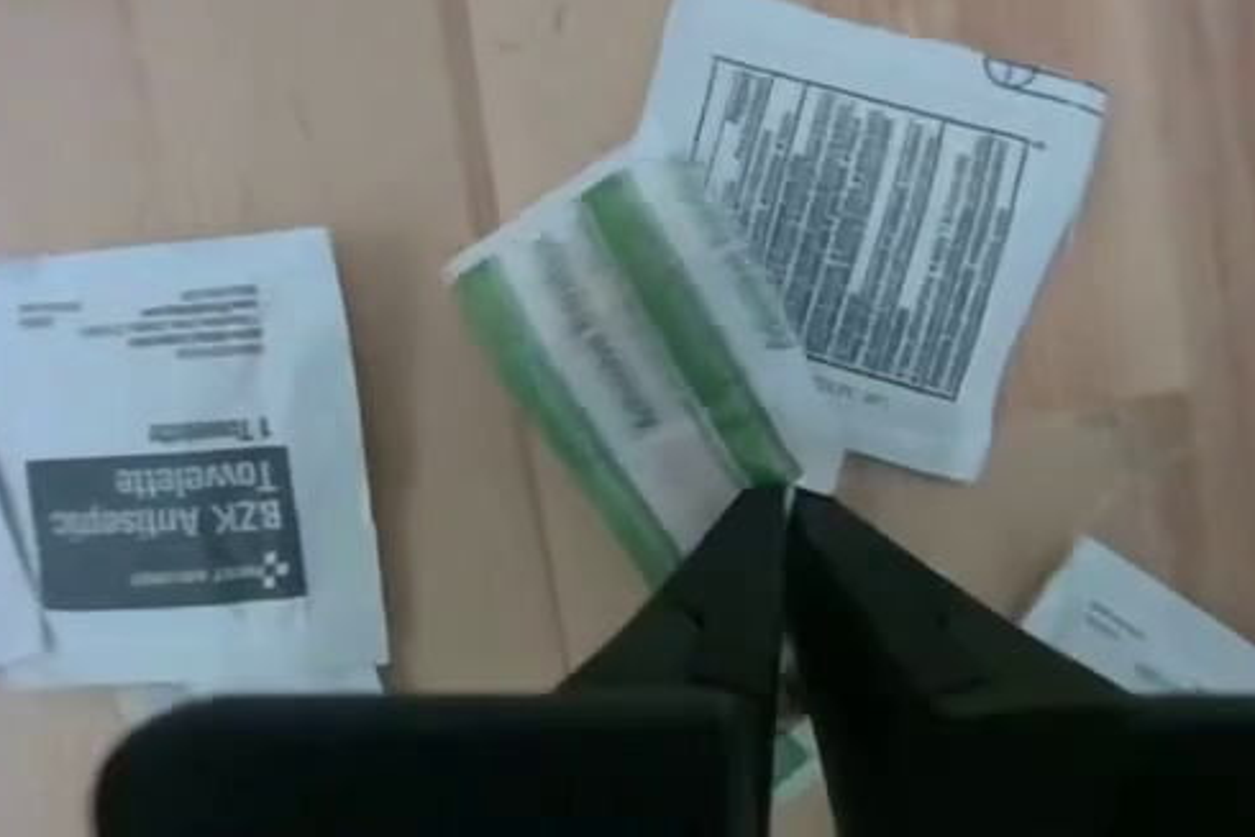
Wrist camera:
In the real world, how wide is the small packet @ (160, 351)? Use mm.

roughly 44 mm

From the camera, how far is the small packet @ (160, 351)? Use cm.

roughly 10.1 cm

